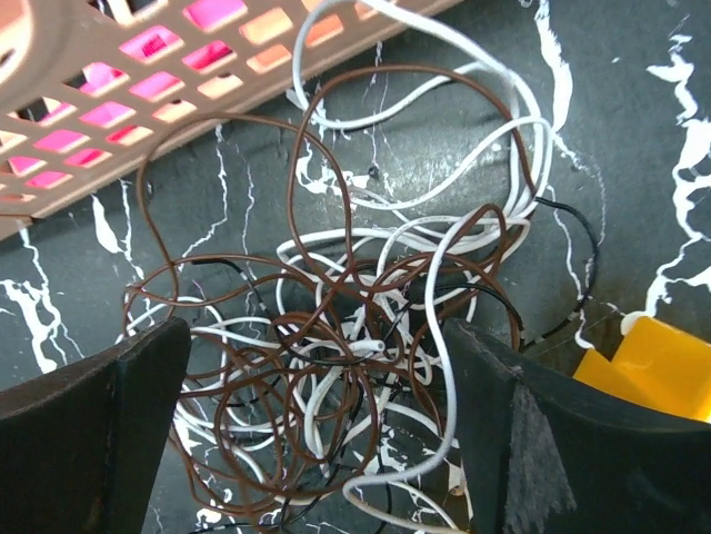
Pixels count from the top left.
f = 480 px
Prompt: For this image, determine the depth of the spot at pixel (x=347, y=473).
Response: 20.6 centimeters

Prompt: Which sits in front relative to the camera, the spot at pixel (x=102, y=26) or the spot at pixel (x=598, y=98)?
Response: the spot at pixel (x=102, y=26)

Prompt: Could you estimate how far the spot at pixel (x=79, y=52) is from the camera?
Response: 12.0 centimeters

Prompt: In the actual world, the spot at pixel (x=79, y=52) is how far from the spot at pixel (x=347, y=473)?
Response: 18.0 centimeters

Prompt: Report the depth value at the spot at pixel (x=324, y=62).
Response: 18.5 centimeters

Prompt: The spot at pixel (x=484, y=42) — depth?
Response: 18.0 centimeters

